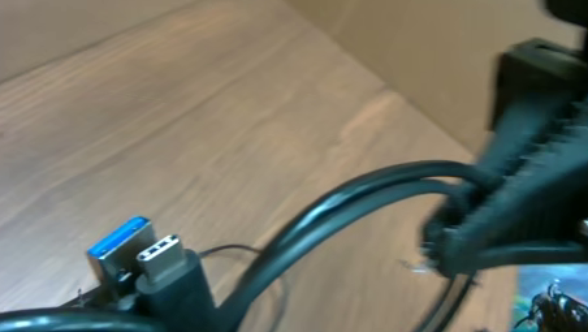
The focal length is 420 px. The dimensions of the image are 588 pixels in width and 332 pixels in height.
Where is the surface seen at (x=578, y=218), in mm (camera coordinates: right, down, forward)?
(107, 20, 148)

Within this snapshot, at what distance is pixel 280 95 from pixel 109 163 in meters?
0.32

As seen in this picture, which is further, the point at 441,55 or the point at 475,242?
the point at 441,55

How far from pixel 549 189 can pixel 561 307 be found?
62 mm

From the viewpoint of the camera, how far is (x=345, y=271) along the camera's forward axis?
0.62 meters

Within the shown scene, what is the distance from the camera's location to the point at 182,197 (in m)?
0.58

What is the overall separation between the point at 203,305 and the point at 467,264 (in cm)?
9.1

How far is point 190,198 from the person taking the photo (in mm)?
587

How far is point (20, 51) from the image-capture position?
56.7cm

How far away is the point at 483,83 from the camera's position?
0.82 metres

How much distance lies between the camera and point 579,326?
7.5cm

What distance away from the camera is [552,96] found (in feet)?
0.49

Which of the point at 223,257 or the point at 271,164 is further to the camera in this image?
the point at 271,164

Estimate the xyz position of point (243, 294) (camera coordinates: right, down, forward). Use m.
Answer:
(-0.011, 0.030, 0.101)

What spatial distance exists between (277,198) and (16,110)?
35.3 centimetres

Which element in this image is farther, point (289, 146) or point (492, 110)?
point (289, 146)

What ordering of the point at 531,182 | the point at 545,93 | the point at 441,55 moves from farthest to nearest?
the point at 441,55
the point at 545,93
the point at 531,182

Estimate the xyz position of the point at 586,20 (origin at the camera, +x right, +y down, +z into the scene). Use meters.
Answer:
(0.105, -0.053, 0.141)

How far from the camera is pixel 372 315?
1.949 feet

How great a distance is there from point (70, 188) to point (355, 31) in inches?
24.91

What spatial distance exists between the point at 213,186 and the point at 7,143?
0.807ft

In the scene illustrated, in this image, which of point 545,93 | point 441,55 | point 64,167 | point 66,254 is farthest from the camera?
point 441,55

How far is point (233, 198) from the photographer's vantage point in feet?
2.01
